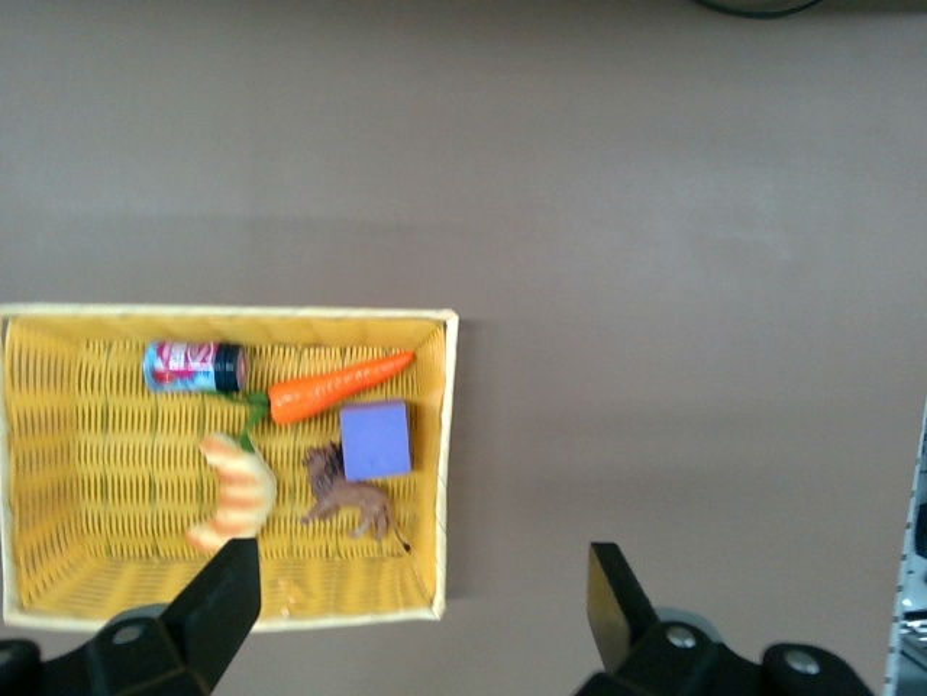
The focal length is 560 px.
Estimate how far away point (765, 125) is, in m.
0.587
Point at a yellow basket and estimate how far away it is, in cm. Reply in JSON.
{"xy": [107, 479], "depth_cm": 53.8}
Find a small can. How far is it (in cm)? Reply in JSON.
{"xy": [175, 366], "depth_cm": 49.2}
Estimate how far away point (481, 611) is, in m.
0.599
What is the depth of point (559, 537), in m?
0.602
